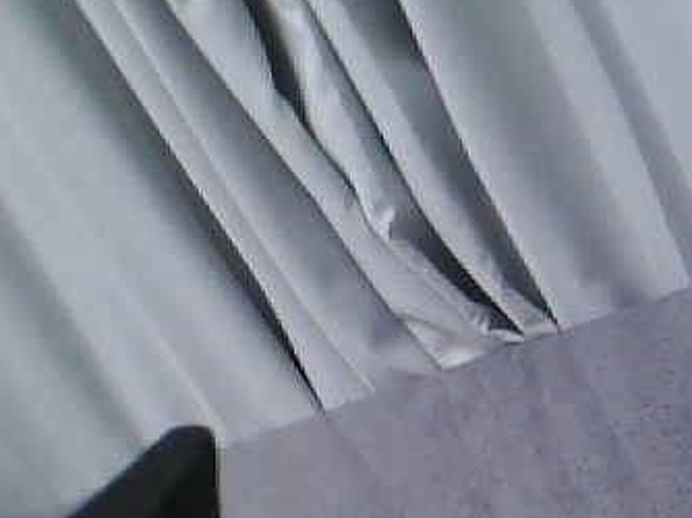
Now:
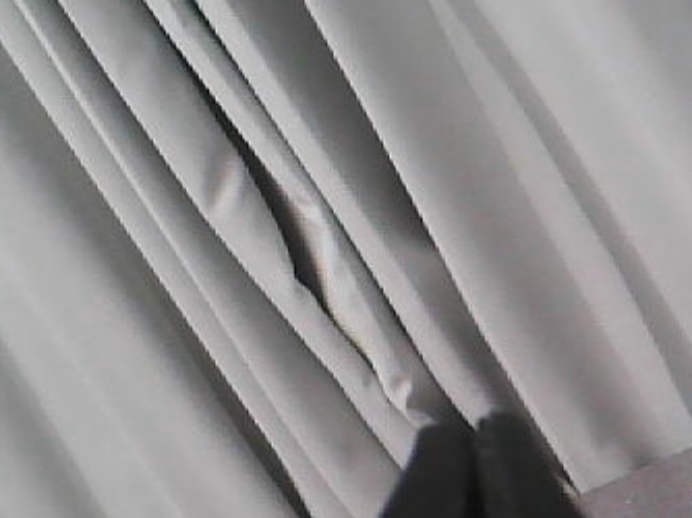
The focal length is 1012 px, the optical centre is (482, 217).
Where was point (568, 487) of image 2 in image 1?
[550, 323]
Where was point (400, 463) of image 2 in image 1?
[381, 291]
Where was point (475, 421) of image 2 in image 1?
[457, 249]
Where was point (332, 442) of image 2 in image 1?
[309, 264]
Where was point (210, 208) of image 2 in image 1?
[183, 4]
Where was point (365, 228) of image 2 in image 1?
[350, 43]
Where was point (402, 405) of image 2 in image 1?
[384, 231]
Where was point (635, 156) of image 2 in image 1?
out of view
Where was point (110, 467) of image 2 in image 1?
[80, 276]
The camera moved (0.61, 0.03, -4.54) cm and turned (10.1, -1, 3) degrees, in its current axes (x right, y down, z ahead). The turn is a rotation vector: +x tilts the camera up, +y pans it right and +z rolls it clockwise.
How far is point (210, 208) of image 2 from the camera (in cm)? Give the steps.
Same point in image 1: (183, 4)
Lens distortion: small
With the camera's turn undone = (183, 4) rotated by (-10.1, 1, -3) degrees = (202, 201)
Shift in x = 202 - 210 = -8 px, too small to triangulate
Estimated depth ≈ 78.4 cm
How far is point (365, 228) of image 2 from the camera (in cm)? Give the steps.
Same point in image 1: (350, 43)
Lens distortion: small
With the camera's turn undone = (350, 43) rotated by (-10.1, 1, -3) degrees = (366, 230)
Shift in y = 230 - 228 = 2 px, too small to triangulate
Estimated depth ≈ 75.6 cm
